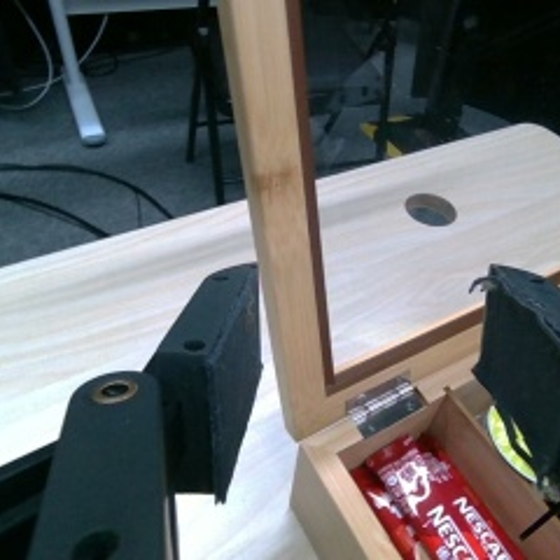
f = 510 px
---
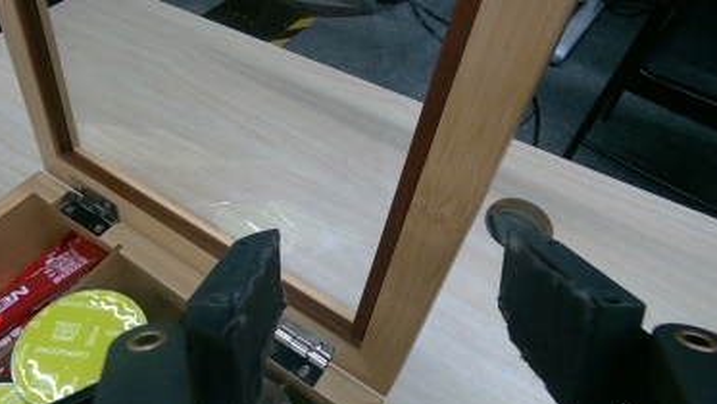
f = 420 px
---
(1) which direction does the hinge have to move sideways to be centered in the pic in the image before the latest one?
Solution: Left.
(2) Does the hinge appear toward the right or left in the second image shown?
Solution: Left.
